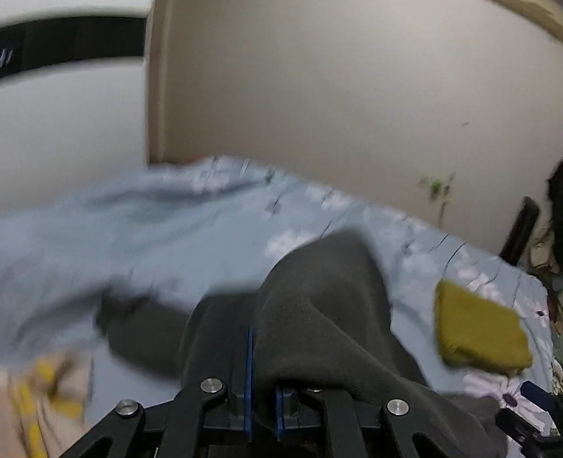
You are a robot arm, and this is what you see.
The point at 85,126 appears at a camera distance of 91.4 cm.
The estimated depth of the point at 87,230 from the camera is 43.0 cm.
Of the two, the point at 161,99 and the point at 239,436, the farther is the point at 161,99.
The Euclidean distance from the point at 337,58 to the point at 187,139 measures 163.4 cm.
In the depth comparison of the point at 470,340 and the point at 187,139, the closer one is the point at 470,340.
